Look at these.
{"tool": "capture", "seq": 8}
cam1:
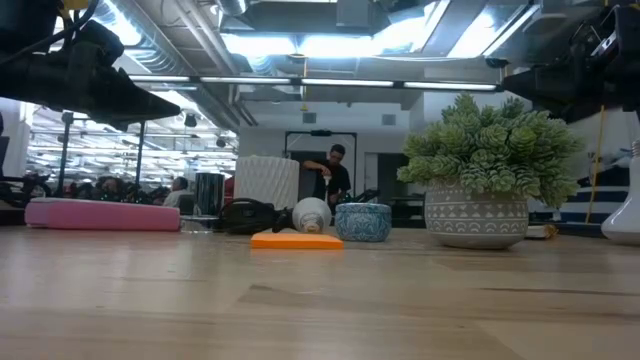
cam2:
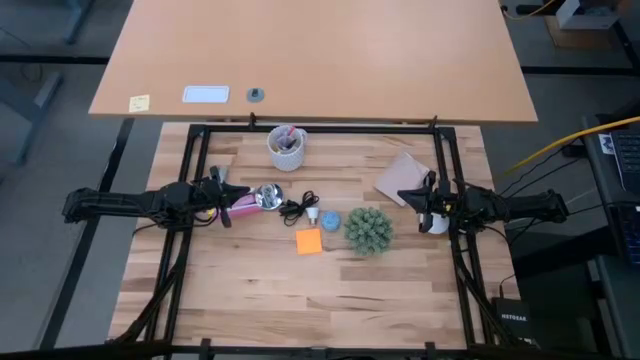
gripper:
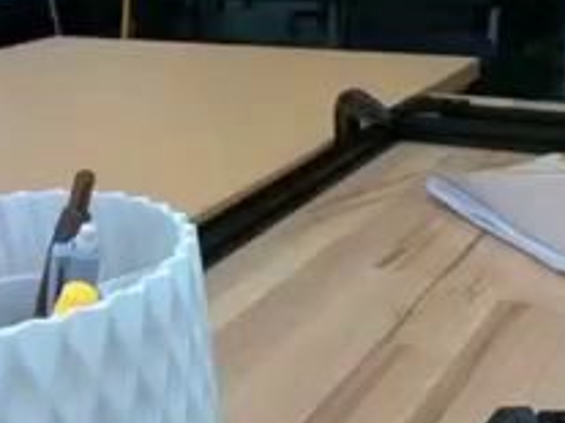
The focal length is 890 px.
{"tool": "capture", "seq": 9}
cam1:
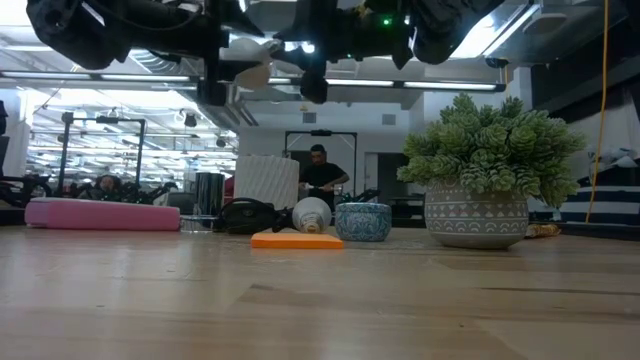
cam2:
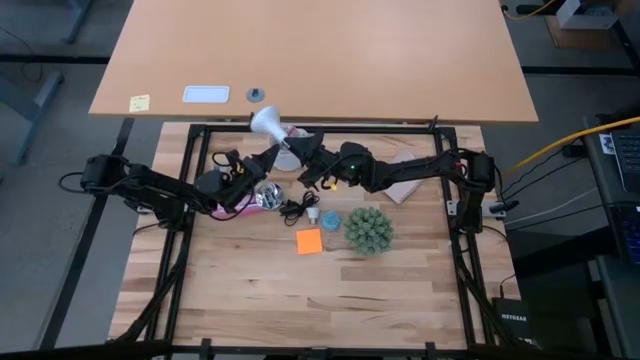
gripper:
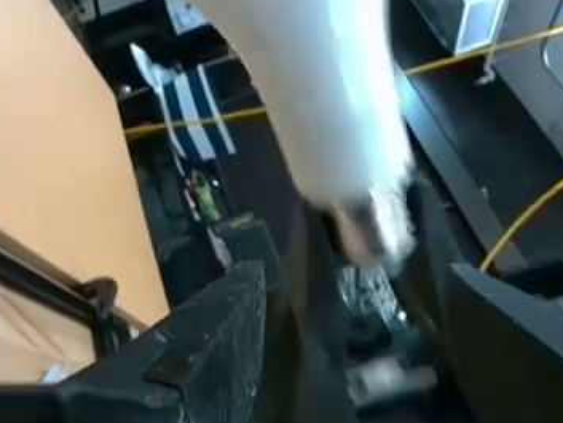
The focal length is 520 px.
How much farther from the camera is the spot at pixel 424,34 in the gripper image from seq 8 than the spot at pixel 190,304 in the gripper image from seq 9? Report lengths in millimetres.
2365 millimeters
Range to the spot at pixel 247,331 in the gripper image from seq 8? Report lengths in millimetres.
489 millimeters
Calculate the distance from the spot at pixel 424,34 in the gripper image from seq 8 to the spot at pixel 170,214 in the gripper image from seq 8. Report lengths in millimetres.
2237 millimeters
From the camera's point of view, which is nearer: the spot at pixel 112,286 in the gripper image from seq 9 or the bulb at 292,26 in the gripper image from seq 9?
the bulb at 292,26 in the gripper image from seq 9
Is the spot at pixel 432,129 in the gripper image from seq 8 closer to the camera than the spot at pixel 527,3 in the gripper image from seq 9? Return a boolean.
true
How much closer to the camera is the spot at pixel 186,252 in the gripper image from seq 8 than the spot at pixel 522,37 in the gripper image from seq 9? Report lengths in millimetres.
3606 millimeters
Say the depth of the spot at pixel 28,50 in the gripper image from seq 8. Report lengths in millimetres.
1446 millimeters
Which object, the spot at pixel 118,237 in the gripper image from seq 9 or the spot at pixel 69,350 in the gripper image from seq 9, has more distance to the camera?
the spot at pixel 118,237 in the gripper image from seq 9
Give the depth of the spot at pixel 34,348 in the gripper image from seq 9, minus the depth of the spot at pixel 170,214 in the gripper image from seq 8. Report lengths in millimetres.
237 millimeters
